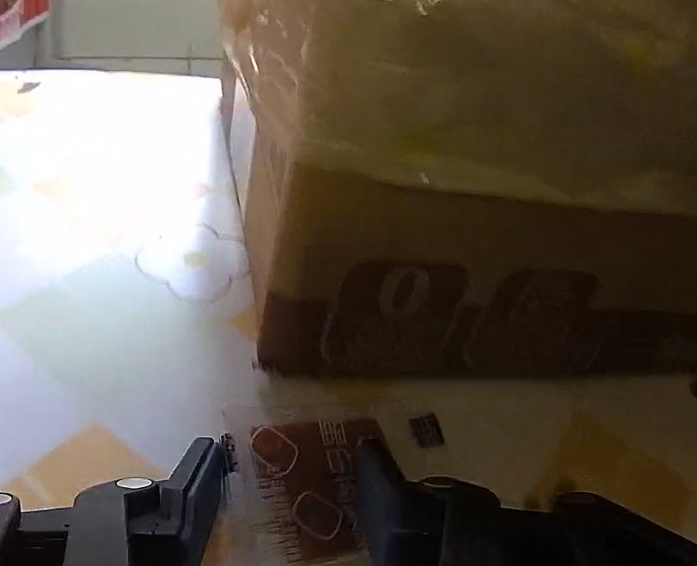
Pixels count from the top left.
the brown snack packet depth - 6.8 inches
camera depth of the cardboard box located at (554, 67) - 5.2 inches
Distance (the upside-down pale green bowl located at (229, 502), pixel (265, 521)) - can't see any upside-down pale green bowl
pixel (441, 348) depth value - 7.9 inches
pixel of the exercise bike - not visible
